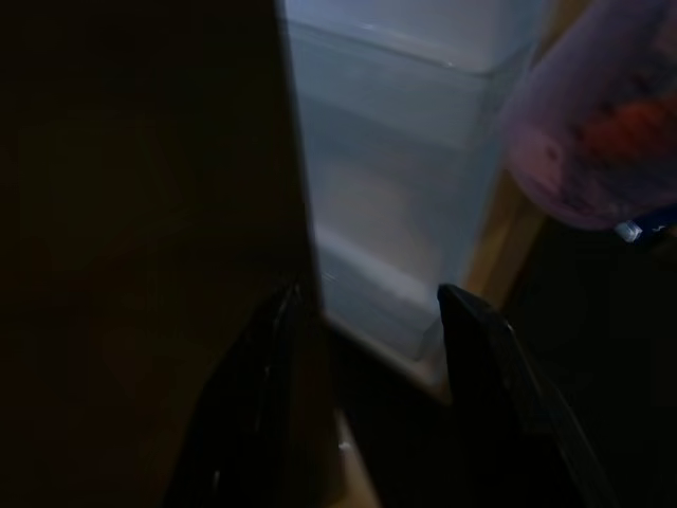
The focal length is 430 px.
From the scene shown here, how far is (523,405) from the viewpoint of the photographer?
0.070 m

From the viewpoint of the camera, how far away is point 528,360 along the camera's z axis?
0.256 ft

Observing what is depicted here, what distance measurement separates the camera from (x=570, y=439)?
0.065 metres

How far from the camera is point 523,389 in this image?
72 millimetres

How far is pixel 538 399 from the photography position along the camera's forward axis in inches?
2.79
